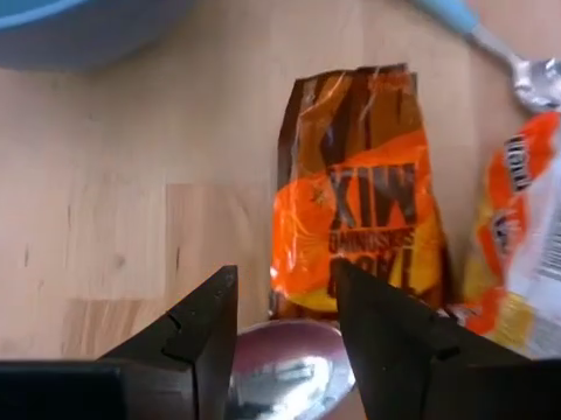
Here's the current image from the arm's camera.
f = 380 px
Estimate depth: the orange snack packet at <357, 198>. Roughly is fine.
14 centimeters
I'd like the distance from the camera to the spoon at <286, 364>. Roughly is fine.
13 centimeters
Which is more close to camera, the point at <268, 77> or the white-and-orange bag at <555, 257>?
the white-and-orange bag at <555, 257>
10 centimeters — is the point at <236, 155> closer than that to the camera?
nope
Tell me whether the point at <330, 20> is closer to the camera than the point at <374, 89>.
nope
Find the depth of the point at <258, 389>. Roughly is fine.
13 centimeters
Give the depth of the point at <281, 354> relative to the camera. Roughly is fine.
13 centimeters
